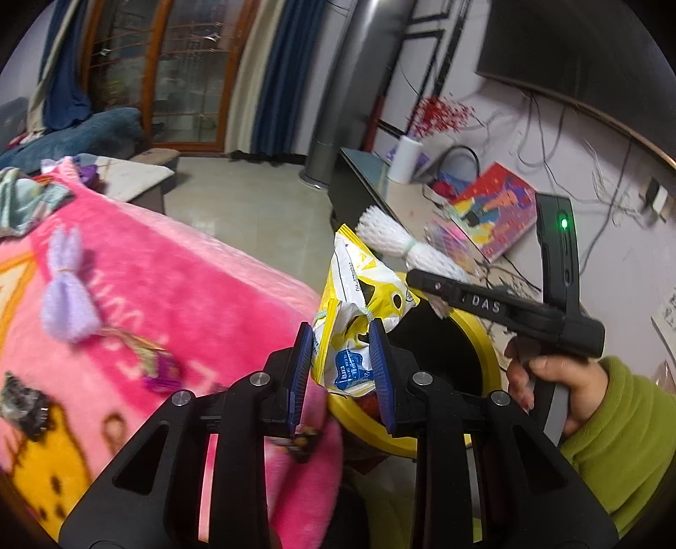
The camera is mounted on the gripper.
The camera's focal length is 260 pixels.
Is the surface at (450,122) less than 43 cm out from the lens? No.
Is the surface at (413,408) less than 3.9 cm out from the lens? No.
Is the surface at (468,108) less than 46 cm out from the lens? No.
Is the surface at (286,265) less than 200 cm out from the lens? Yes.
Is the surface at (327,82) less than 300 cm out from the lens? Yes.
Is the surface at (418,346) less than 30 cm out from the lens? No.
